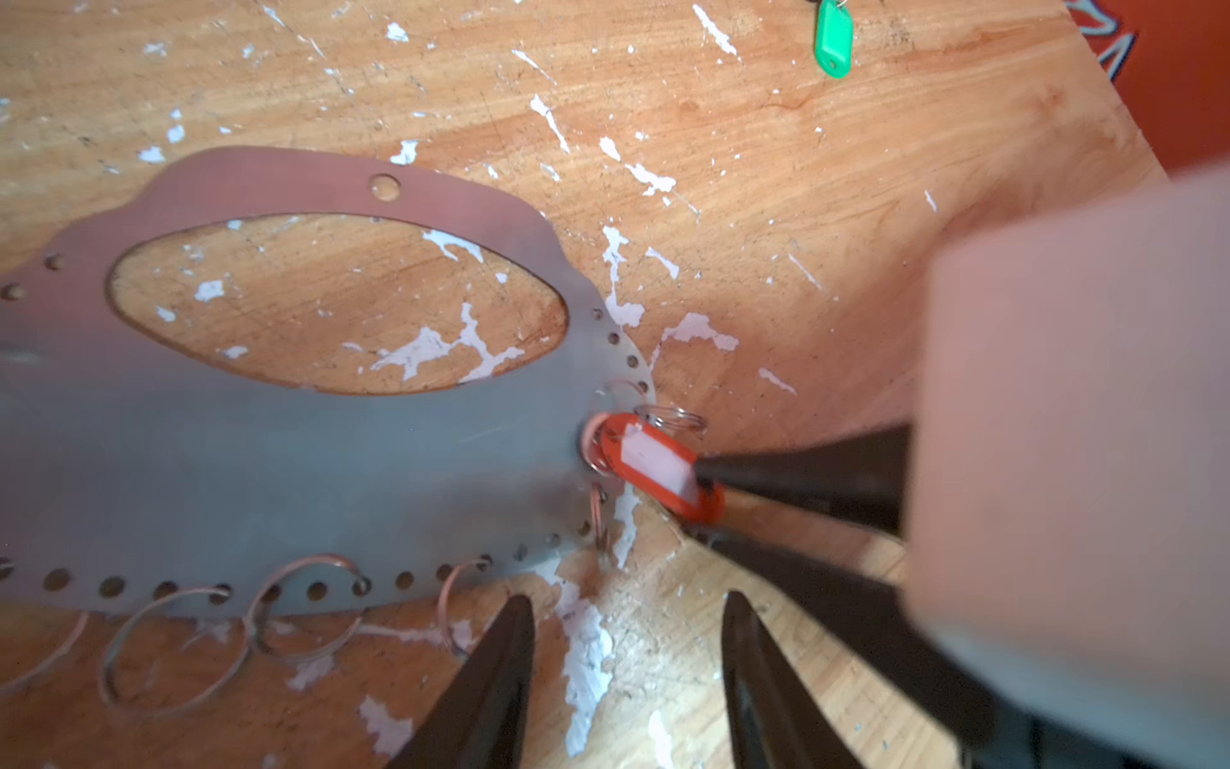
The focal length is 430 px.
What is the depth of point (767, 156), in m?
0.20
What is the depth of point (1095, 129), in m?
0.32
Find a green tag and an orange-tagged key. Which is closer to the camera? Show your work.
Green tag: pixel (835, 25), depth ≈ 23.0 cm
Orange-tagged key: pixel (651, 460), depth ≈ 13.5 cm
Compare the depths: 13.5 < 23.0
Closer: orange-tagged key
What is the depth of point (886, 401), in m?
0.19
